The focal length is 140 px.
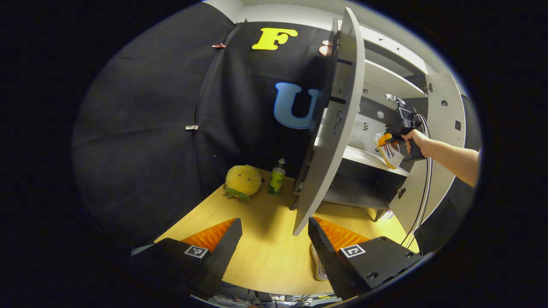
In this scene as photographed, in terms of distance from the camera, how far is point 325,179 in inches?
8.58

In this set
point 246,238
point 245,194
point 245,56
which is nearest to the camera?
point 246,238

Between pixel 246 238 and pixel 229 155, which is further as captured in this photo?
pixel 229 155

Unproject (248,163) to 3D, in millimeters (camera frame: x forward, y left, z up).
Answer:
(880, 175, -54)

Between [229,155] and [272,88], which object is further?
[229,155]

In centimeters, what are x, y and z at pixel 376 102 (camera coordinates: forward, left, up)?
(56.3, -57.9, 34.7)

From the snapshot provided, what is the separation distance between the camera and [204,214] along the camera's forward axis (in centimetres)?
41.2

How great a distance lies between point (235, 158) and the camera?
87.6 centimetres

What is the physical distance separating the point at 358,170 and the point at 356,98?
0.652 meters

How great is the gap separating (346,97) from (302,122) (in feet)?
1.867

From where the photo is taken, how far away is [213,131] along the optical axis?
2.686 ft

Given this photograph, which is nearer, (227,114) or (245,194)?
(245,194)

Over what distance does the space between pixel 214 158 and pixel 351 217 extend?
3.023 feet

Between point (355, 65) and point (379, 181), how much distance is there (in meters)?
0.741

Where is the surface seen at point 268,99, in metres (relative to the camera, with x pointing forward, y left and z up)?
(0.735, 0.039, 0.377)

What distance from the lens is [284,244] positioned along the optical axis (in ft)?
1.206

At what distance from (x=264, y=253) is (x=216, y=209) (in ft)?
0.862

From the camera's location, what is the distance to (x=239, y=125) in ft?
2.634

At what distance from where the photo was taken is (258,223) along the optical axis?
17.33 inches

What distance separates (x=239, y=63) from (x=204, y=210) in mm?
942

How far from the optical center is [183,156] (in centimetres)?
73.2

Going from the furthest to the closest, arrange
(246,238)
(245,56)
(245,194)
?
(245,56) → (245,194) → (246,238)

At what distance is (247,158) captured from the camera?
0.868 meters
